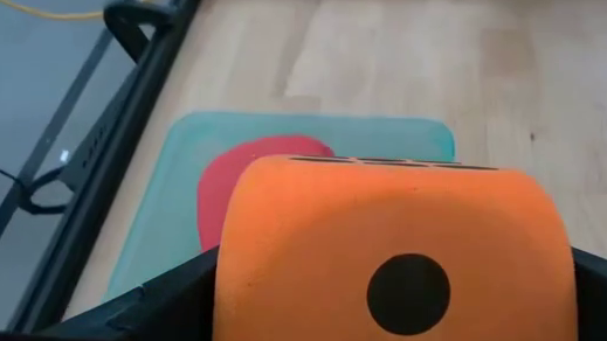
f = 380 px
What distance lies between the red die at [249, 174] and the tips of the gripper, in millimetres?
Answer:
46 mm.
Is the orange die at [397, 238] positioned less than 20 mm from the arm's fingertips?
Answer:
No.
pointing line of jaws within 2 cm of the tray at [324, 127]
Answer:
No.
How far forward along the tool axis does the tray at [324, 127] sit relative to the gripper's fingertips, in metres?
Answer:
The tray at [324, 127] is 0.210 m ahead.
